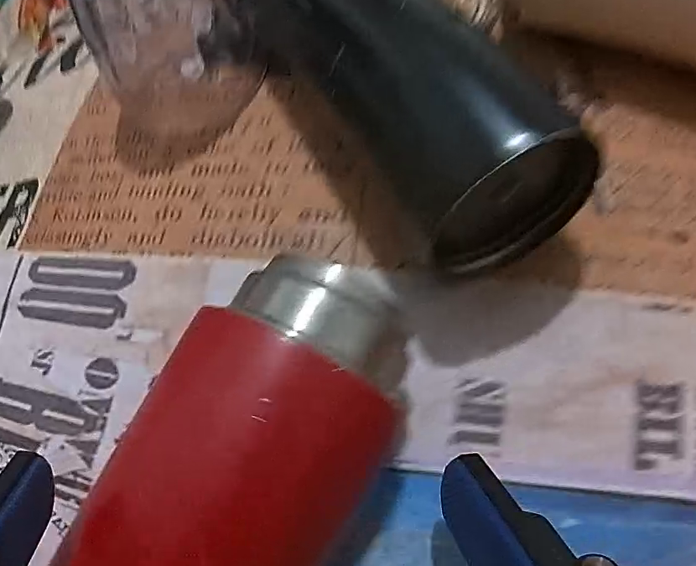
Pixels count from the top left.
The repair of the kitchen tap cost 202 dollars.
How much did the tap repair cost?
202 dollars

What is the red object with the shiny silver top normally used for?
It is normally used to hold drinks and keep them hot or cold.

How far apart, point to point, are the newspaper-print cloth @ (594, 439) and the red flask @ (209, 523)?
approx. 111 mm

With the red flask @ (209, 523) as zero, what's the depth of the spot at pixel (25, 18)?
approx. 340 mm

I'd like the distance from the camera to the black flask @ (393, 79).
approx. 135 mm

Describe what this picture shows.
A red flask with a silver top and a black cylindrical object lie on a surface printed with newspaper-style text, with two dark blue tips at the bottom edge.

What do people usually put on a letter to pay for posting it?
A postage stamp

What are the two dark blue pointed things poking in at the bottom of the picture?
Gripper fingers

